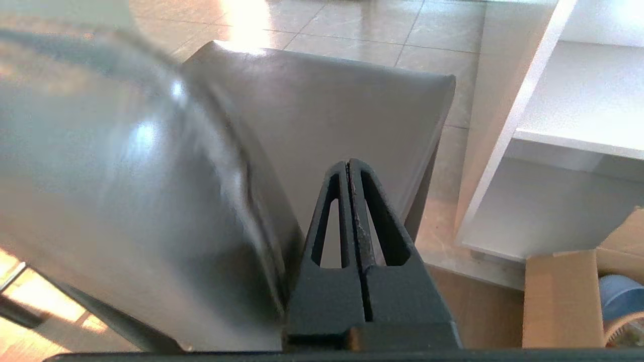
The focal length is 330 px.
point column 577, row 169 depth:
867 mm
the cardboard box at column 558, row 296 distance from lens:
620 mm
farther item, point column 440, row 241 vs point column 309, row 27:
point column 309, row 27
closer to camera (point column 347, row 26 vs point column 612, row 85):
point column 612, row 85
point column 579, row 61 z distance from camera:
623 mm
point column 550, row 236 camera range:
752 mm
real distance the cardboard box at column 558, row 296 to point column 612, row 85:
398 mm
